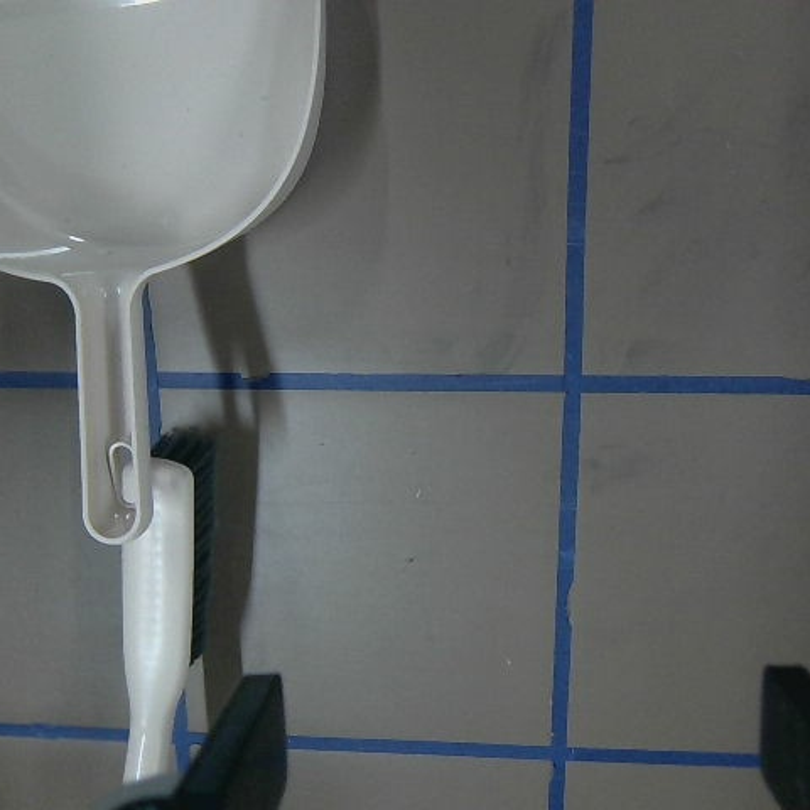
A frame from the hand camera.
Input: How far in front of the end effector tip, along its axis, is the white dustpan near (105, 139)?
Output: It's 28.2 cm.
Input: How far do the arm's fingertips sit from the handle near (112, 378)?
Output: I'd put it at 28.7 cm.
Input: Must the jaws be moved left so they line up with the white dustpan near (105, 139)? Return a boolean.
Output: true
